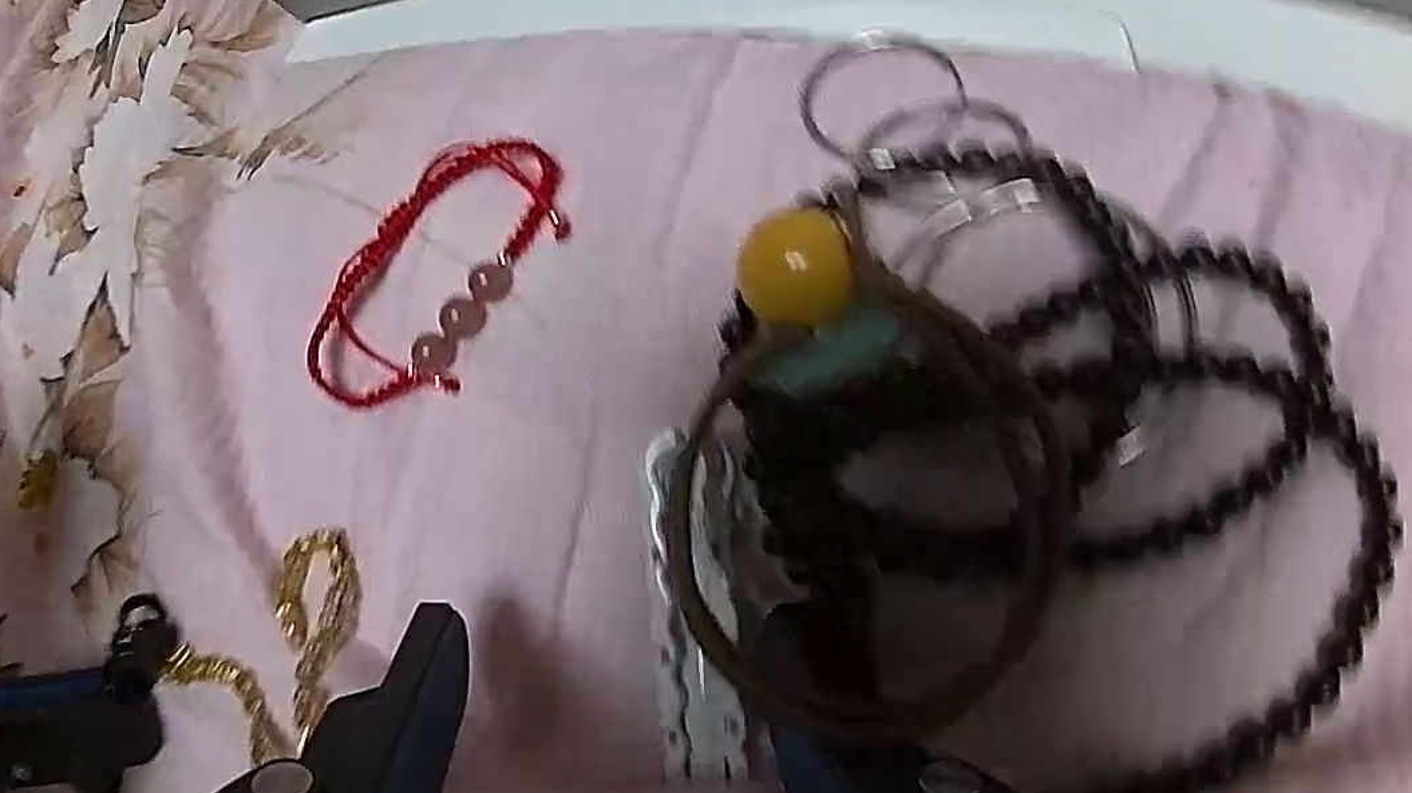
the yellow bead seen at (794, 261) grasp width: 1.7 cm
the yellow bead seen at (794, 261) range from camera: 11.0 cm
